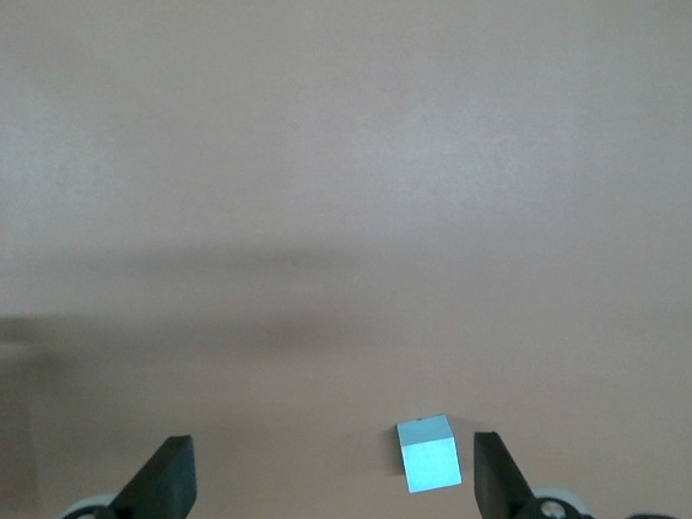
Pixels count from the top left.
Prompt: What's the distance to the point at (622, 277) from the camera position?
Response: 551 millimeters.

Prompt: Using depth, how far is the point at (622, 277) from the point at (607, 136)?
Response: 167 millimeters.

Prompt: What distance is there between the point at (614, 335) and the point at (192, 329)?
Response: 513 millimeters.

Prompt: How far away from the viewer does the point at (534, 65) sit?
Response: 524 millimeters.

